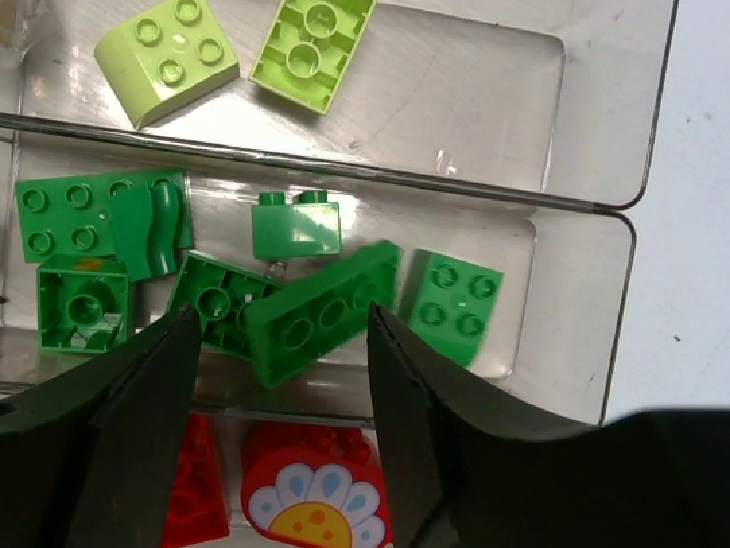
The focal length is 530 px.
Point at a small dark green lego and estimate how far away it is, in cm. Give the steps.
Location: (449, 294)
Edges: (403, 293), (488, 321)
Span in the image = sqrt((488 - 403)**2 + (321 - 293)**2) = 89 px
Physical span ~ 3.5 cm
Distance = focal length * physical span / span in the image = 530 * 3.5 / 89 = 20.8 cm
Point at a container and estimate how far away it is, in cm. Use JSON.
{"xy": [507, 69], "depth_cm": 22.5}
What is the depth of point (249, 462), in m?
0.201
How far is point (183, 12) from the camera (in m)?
0.189
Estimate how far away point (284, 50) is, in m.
0.195
